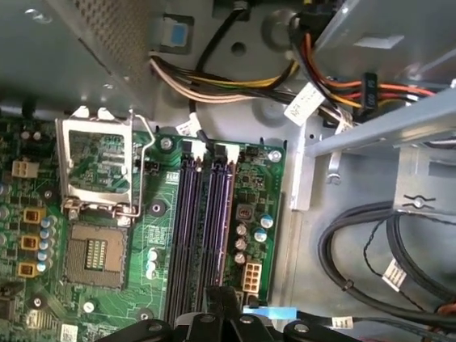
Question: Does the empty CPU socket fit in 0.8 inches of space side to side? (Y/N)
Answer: N

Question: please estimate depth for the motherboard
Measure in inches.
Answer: About 8.7 inches from the camera.

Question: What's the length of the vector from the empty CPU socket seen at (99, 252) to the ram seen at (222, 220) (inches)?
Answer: I'd say 3.5 inches.

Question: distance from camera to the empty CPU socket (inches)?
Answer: Around 8.6 inches.

